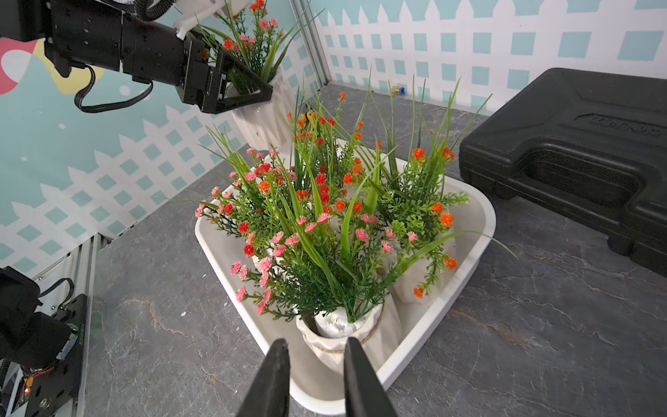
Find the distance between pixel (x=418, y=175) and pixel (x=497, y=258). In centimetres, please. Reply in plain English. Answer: I'd say 15.8 cm.
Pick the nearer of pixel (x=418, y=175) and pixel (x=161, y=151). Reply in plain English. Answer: Pixel (x=418, y=175), it seems.
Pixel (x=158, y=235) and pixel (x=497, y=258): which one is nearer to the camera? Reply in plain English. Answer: Pixel (x=497, y=258), it seems.
